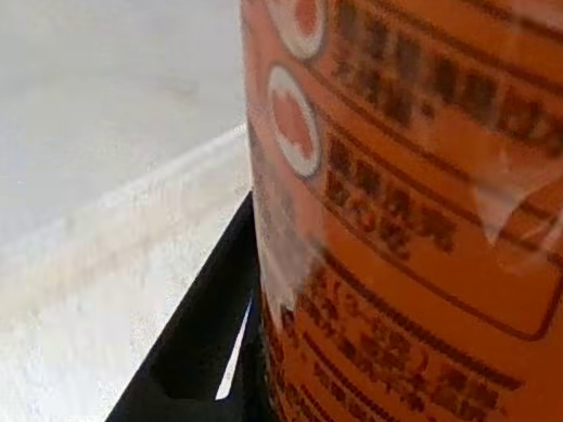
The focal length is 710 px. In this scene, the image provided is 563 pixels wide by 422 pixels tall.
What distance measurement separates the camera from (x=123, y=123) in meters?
0.468

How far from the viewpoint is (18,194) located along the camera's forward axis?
1.559ft

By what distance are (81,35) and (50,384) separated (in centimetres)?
23.4

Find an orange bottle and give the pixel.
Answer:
(547, 183)

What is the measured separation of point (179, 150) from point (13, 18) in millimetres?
147

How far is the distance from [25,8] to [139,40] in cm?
6.5

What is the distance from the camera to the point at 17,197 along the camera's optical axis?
47.7cm

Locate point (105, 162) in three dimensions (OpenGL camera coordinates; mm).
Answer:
(-112, 32, -485)

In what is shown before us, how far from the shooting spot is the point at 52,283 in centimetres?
52.7

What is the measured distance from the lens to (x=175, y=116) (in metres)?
0.481

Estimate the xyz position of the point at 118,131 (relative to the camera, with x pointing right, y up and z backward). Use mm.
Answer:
(-101, 50, -471)

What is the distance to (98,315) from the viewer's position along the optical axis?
51.4 cm

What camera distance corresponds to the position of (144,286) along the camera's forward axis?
51.7cm

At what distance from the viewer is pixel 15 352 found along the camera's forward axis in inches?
20.29

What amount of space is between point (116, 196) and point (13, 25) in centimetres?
15.1
